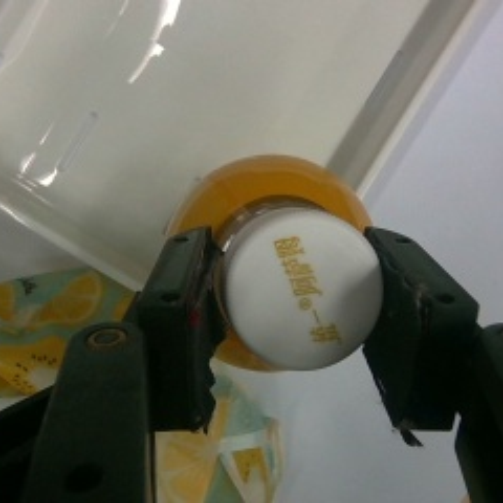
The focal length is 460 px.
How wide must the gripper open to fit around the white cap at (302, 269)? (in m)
0.03 metres
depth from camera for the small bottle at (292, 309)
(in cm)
9 centimetres
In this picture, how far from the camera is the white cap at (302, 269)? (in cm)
9 centimetres
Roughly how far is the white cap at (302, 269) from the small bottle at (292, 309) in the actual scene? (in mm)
8 millimetres
